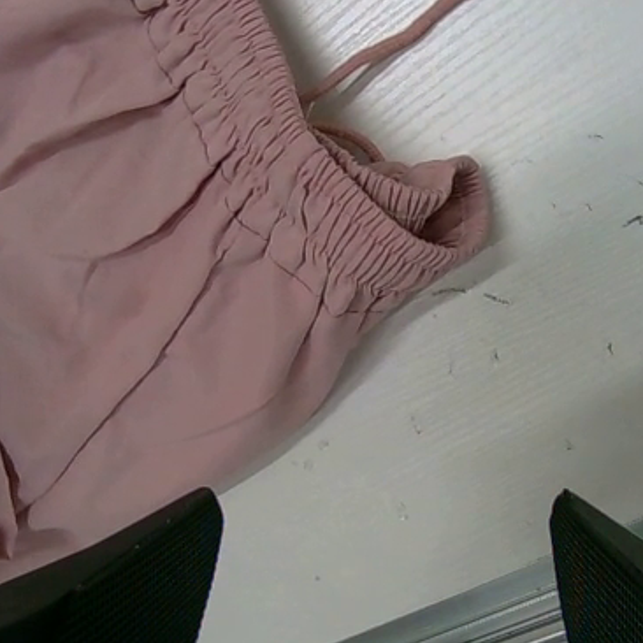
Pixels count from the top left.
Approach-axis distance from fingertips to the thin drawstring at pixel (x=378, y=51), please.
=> I'd say 21.4 cm.
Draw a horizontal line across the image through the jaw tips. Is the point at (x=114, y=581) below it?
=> Yes.
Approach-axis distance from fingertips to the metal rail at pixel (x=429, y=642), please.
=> I'd say 7.0 cm.
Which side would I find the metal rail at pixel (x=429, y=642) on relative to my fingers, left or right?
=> I'd say right.
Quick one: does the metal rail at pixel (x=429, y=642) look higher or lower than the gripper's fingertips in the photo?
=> The metal rail at pixel (x=429, y=642) is lower in the photo.
